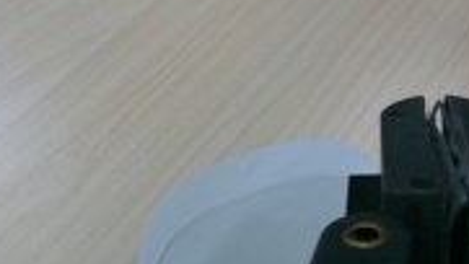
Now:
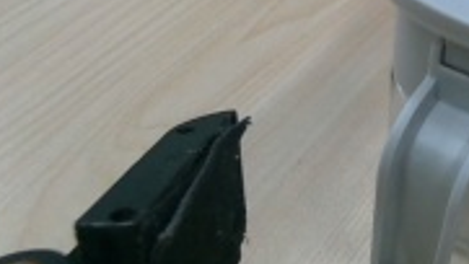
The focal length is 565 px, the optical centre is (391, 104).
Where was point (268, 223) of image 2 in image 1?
out of view
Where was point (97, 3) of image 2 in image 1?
[256, 151]
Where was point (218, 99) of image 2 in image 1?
out of view
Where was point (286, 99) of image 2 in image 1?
out of view
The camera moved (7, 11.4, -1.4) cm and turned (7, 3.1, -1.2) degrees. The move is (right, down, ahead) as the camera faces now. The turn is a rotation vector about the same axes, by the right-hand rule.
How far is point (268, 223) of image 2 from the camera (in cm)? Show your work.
Match in image 1: out of view, so can't triangulate
Depth ≈ 21.6 cm
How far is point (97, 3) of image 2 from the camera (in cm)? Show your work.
Match in image 1: (256, 151)
Lens distortion: small
With the camera's turn undone = (256, 151) rotated by (-7, -3.1, 1.2) degrees = (219, 220)
Parallax in y = 220 - 3 = 217 px
Pixels from centre = 220 - 104 = 116 px
Depth = (focal length × move down - pixels from centre × move ahead) / parallax = (565 × 11.4 - 116 × (-1.4)) / 217 = (6441 - (-162.4)) / 217 = 6603.4 / 217 = 30.4 cm
